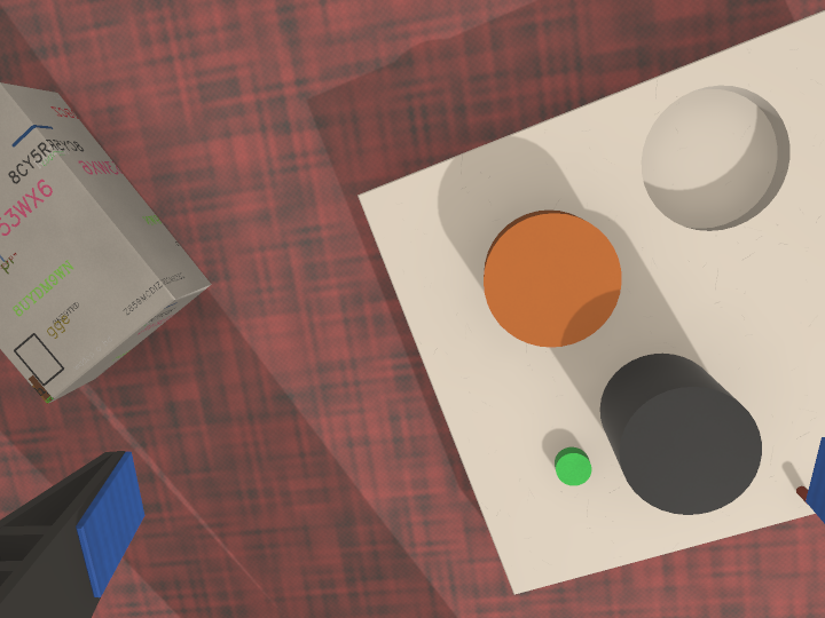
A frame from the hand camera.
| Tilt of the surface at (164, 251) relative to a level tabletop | 90 deg |
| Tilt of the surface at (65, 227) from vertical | 90 deg |
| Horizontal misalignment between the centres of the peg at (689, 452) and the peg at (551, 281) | 75mm |
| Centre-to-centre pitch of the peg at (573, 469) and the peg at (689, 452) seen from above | 43mm |
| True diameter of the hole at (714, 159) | 55mm |
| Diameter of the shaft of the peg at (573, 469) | 15mm |
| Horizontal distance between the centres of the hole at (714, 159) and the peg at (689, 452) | 103mm |
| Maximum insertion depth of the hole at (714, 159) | 12mm |
